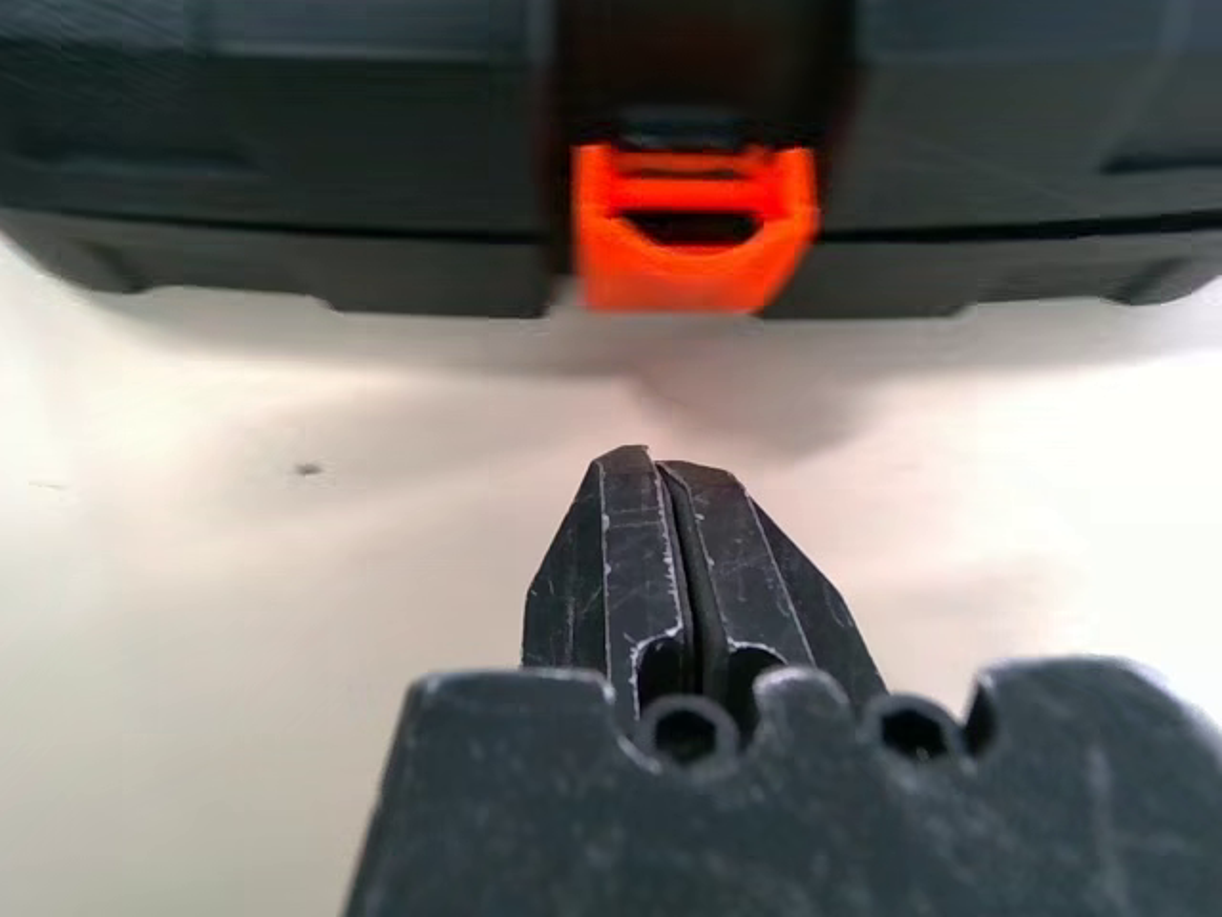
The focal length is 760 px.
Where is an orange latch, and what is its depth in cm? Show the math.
Pixel: (652, 211)
Endpoints: (694, 310), (697, 153)
Size in pixels = sqrt((697 - 694)^2 + (310 - 153)^2) = 157 px
Actual size ≈ 2.0 cm
Distance = focal length * actual size / size in pixels = 760 * 2.0 / 157 = 9.7 cm
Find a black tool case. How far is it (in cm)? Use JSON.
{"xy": [358, 153], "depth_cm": 9.0}
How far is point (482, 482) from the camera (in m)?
0.117
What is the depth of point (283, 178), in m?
0.095
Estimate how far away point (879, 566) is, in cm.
11.2
